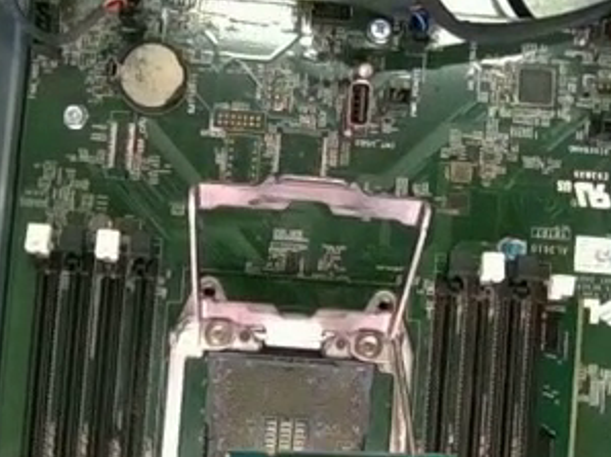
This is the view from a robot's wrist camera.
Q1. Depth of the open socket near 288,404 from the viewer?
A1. 25.0cm

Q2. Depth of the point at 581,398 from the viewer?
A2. 26.0cm

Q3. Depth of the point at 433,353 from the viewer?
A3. 25.6cm

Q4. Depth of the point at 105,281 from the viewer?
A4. 25.0cm

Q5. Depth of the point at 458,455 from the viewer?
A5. 25.3cm

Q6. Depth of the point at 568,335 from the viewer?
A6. 23.2cm

